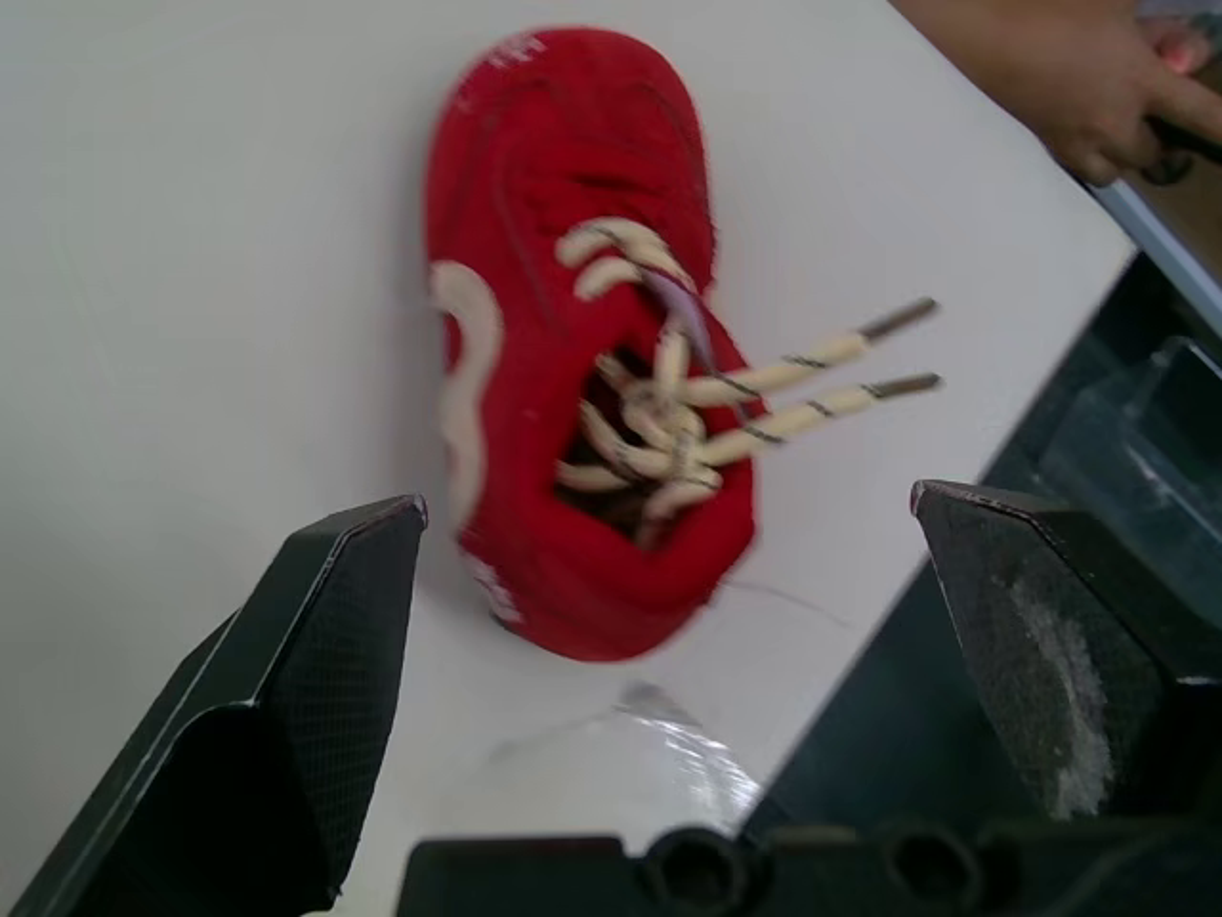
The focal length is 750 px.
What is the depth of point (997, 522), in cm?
8.4
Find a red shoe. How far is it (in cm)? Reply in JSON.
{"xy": [600, 526], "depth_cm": 13.9}
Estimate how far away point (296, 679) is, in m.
0.065
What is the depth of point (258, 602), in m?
0.068
